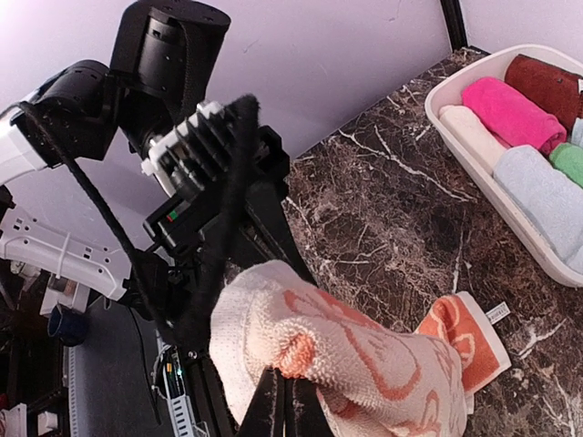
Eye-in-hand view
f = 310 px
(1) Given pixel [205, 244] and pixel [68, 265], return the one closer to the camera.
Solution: pixel [205, 244]
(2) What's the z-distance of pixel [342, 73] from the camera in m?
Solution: 0.544 m
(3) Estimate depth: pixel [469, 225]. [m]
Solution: 0.352 m
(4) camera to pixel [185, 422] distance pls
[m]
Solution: 0.392 m
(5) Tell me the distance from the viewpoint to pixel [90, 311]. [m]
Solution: 0.673 m
